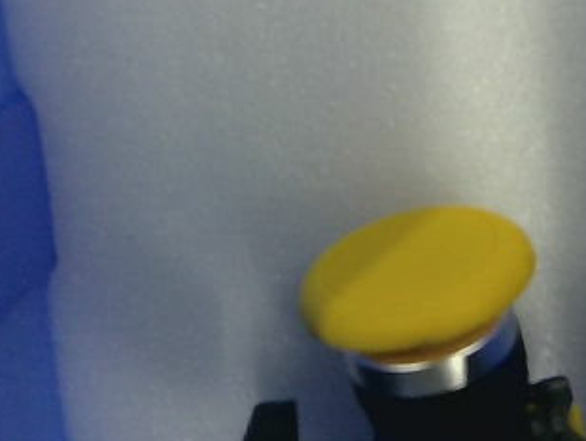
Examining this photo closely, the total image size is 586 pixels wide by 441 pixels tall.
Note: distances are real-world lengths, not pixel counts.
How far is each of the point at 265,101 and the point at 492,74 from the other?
40 mm

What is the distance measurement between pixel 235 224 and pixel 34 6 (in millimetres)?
52

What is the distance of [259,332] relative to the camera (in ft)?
0.566

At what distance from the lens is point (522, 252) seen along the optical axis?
150mm

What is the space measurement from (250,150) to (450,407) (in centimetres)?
5.7

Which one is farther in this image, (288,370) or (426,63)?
(288,370)

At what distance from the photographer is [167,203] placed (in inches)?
6.49

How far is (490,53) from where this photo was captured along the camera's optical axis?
0.149 metres

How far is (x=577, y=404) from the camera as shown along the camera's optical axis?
17.0 cm

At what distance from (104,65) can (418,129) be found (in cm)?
5.6

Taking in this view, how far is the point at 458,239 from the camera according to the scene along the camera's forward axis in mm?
150

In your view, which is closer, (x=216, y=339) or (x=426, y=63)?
(x=426, y=63)

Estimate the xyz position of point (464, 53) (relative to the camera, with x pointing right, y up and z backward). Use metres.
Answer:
(0.030, 0.029, -0.149)

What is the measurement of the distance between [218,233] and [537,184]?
5.9cm

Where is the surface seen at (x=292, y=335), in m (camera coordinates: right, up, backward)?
(0.000, -0.022, -0.172)

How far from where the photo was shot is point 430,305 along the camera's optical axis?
137 millimetres

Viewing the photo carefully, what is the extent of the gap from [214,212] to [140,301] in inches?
0.91

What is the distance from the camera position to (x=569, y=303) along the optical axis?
0.164 meters

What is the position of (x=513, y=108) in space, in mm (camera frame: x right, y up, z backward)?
(39, 20, -152)

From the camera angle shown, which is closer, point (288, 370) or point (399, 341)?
point (399, 341)

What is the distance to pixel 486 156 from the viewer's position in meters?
0.155
